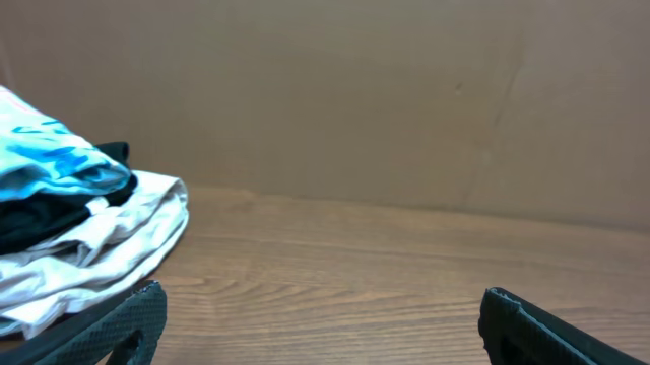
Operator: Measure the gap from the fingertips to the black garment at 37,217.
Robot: 0.317 metres.
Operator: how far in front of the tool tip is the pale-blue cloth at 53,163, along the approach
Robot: 0.214 metres.
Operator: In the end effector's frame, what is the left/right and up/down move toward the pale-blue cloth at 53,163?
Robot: 0.258 metres left and 0.047 metres down.
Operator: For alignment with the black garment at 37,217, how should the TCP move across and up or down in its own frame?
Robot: 0.253 metres left and 0.081 metres down.
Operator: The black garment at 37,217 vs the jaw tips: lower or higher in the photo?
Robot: Higher.
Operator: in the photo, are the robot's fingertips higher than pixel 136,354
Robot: Yes.
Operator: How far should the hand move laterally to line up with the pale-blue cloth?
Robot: 0.258 metres left.
